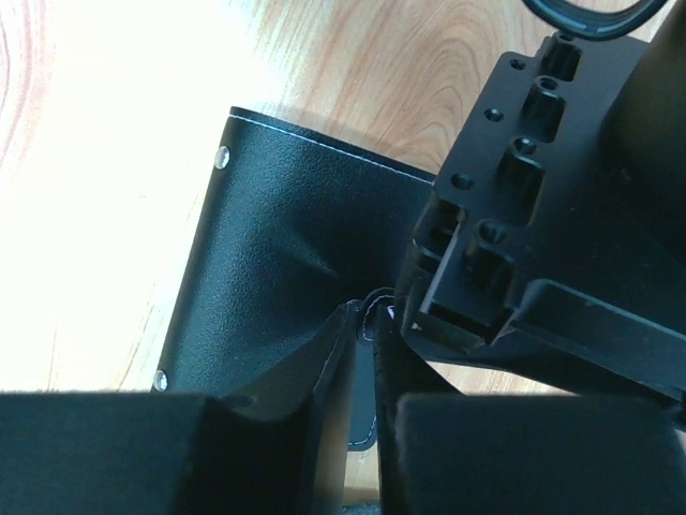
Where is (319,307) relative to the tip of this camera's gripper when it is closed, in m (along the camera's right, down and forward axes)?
(-0.014, -0.002, 0.010)

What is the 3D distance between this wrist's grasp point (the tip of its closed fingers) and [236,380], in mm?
51

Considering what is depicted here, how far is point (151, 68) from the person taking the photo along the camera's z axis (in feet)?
0.490

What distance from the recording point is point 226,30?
0.150m

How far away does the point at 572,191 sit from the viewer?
0.216ft

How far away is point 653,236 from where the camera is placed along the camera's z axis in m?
0.062

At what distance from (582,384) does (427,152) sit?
95 mm

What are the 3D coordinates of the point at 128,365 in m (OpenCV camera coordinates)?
(-0.074, 0.037, 0.166)

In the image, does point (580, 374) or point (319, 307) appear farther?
point (319, 307)

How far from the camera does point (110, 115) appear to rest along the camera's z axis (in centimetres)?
15.0

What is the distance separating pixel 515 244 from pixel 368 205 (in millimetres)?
99

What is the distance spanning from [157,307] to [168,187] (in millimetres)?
41

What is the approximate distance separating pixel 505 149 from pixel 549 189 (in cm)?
1.0

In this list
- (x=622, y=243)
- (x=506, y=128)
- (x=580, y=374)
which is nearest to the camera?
(x=622, y=243)

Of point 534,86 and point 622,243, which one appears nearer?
point 622,243

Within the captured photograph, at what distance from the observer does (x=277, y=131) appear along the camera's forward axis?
15.0 cm

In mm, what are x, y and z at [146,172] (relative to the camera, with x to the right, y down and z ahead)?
(-64, -28, 155)

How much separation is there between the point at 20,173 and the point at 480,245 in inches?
5.92

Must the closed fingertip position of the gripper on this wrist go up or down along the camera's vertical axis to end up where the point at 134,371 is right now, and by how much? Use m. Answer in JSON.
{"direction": "down", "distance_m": 0.021}

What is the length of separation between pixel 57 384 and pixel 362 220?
11.8 cm

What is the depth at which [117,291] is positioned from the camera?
0.161 metres

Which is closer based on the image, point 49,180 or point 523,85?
point 523,85

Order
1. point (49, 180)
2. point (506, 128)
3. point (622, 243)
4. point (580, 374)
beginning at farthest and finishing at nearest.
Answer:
point (49, 180), point (580, 374), point (506, 128), point (622, 243)

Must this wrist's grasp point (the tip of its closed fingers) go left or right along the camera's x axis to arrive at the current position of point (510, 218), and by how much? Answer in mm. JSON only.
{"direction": "right", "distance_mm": 19}

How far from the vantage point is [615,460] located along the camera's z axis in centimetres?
2.9

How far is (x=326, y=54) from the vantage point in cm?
15.6

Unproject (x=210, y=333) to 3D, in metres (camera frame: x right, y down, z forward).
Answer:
(-0.044, 0.025, 0.159)
